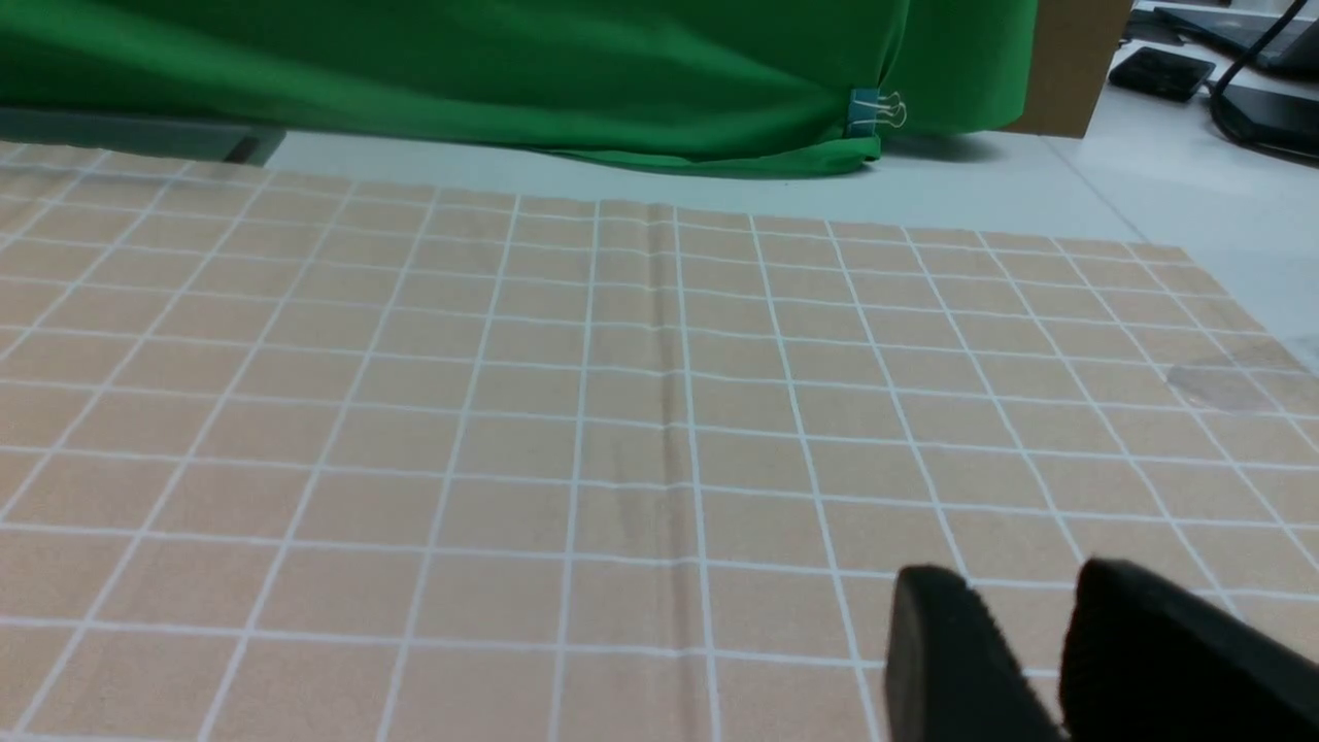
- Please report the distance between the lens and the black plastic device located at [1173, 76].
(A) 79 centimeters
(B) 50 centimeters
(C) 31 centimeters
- A
